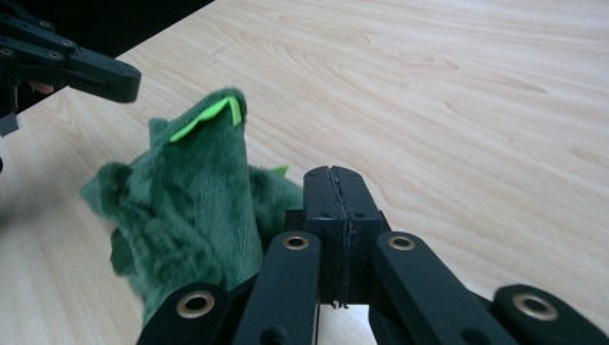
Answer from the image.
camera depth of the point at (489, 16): 32.3 centimeters
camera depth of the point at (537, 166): 20.3 centimeters
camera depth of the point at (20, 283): 23.0 centimeters
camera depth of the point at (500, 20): 31.5 centimeters
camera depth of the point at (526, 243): 17.5 centimeters
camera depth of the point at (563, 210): 18.2 centimeters
